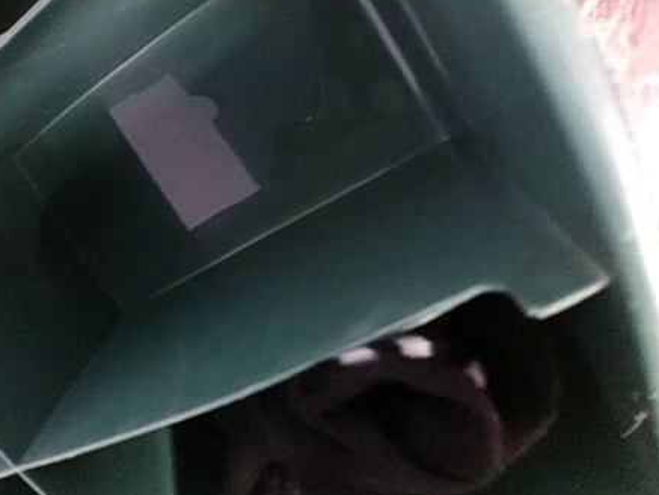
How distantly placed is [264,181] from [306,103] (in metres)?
0.023

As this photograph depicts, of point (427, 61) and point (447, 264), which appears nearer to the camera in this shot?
point (447, 264)

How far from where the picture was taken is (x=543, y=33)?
36mm

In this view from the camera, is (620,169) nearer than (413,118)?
Yes

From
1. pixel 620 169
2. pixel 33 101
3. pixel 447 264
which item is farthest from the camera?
pixel 33 101

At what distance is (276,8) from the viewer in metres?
0.110

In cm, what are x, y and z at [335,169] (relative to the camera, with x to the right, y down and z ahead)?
(0.1, -1.9, 12.6)

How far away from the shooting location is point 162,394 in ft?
0.283

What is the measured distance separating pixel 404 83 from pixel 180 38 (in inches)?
2.18

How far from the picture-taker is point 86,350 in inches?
4.99

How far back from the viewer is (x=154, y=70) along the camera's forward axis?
0.388ft

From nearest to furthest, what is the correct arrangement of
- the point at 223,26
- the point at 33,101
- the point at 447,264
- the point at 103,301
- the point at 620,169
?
1. the point at 620,169
2. the point at 447,264
3. the point at 33,101
4. the point at 223,26
5. the point at 103,301

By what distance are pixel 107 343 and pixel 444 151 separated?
0.101m

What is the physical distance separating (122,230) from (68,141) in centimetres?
2.9

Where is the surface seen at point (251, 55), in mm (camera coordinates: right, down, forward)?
(-19, -45, 116)

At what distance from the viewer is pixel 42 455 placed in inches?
3.53

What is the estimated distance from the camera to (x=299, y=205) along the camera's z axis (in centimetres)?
13.1

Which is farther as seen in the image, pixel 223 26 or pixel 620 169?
pixel 223 26

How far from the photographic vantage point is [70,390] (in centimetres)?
11.4

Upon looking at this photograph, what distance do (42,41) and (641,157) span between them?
14.0cm

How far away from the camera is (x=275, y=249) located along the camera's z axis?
123mm

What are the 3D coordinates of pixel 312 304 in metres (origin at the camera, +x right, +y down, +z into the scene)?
(-0.003, 0.009, 0.086)

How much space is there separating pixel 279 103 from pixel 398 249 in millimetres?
55
